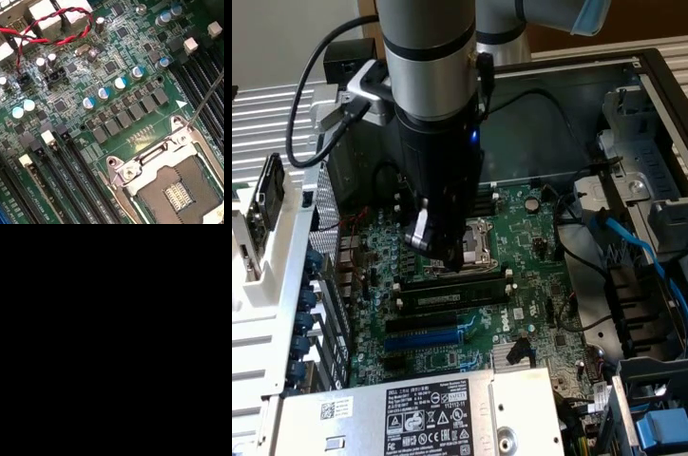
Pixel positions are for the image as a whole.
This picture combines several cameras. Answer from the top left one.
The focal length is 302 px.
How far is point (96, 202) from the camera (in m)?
0.219
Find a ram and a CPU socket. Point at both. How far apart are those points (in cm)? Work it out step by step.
Ram: at (56, 205), depth ≈ 21.5 cm
CPU socket: at (178, 195), depth ≈ 22.1 cm
Gap across the image ≈ 9.0 cm
Depth gap = 22.1 − 21.5 = 0.6 cm
Total distance = √(gap across the image² + depth gap²) = √(9.0² + 0.6²) = 9.0 cm
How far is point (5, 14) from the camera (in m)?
0.183
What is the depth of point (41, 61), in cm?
20.5
